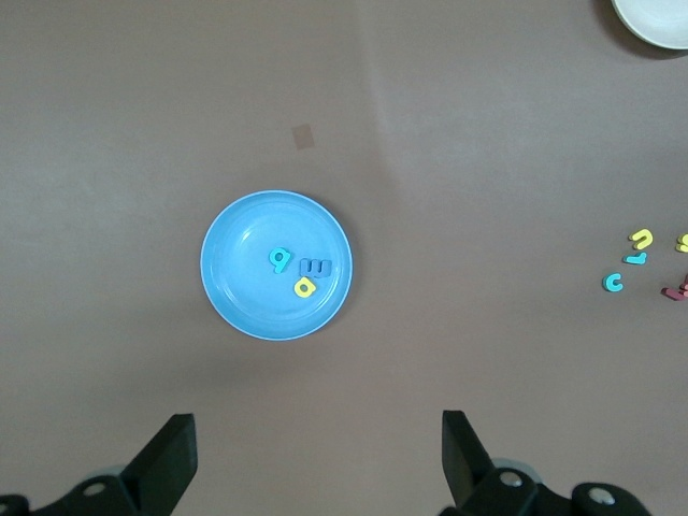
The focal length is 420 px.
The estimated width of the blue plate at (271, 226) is 19.7 cm.
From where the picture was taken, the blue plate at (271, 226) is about 55.5 cm away.
